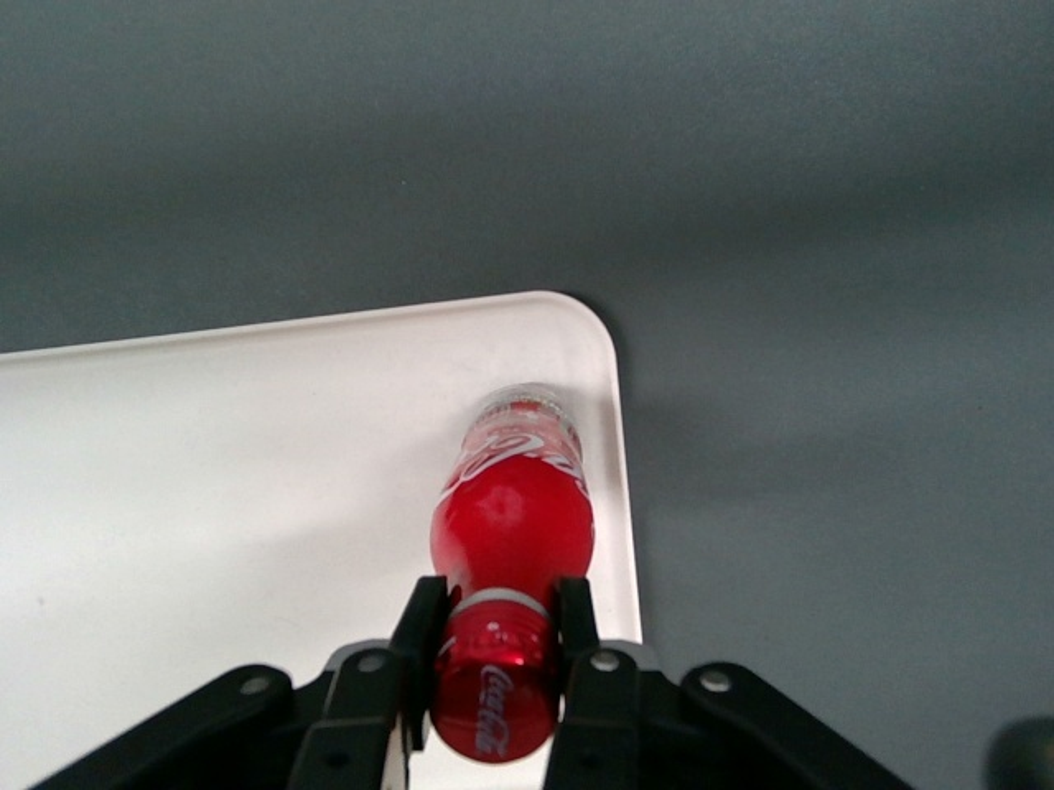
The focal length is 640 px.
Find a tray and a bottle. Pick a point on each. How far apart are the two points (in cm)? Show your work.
Tray: at (218, 494), depth ~ 31.0 cm
Bottle: at (514, 514), depth ~ 16.4 cm
Gap across the image ~ 15.1 cm
Depth gap = 31.0 - 16.4 = 14.6 cm
Distance = sqrt(gap across the image**2 + depth gap**2) = sqrt(15.1**2 + 14.6**2) = 21.0 cm
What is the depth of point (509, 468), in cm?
17.8
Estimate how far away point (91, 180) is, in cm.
28.9
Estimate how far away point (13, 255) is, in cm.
29.5
